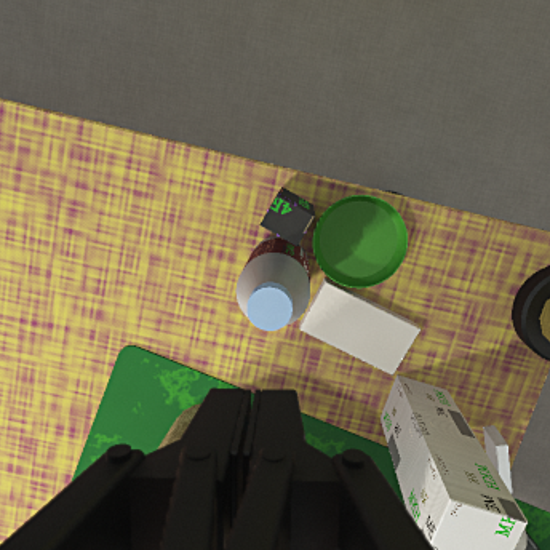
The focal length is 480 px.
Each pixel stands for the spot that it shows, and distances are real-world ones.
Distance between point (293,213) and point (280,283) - 5.4 centimeters
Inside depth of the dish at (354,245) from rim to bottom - 1.3 centimeters
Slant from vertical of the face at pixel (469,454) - 0°
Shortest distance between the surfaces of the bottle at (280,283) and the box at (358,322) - 1.5 centimeters
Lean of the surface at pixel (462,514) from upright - 89°
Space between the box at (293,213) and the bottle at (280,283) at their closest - 1.0 centimeters
